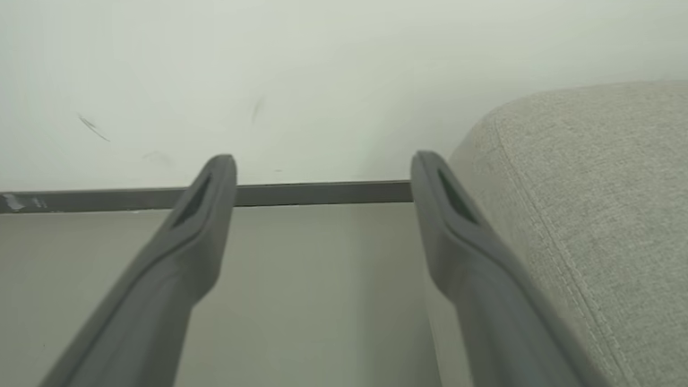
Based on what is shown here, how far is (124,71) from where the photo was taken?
609mm

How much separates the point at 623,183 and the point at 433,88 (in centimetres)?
40.7

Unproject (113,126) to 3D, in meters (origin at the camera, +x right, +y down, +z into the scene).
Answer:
(-0.370, -0.108, 0.667)

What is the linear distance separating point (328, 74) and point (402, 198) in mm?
273

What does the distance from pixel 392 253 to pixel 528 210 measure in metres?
0.435

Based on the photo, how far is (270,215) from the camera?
0.777 m

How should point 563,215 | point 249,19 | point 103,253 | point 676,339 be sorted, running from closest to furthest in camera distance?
point 676,339 < point 563,215 < point 249,19 < point 103,253

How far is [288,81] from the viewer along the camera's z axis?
63.0 cm

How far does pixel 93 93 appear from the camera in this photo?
629 millimetres

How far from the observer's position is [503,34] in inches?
23.59

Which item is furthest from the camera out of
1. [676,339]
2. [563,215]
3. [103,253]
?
[103,253]

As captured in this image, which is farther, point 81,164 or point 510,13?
point 81,164

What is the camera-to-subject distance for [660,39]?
61.0cm

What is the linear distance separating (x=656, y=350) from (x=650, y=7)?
21.78 inches

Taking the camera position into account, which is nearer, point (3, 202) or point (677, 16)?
point (677, 16)

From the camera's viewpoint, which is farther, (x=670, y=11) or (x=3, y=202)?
(x=3, y=202)

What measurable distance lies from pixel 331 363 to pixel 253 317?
0.131 m

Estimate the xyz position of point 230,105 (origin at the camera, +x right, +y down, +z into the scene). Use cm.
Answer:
(-17.1, -13.6, 65.1)

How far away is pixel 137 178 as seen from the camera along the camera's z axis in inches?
28.98

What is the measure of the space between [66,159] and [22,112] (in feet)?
0.327

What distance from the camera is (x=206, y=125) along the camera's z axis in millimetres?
672

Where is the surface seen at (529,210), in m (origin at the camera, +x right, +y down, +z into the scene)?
(0.119, 0.010, 0.290)

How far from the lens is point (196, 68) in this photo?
24.04 inches
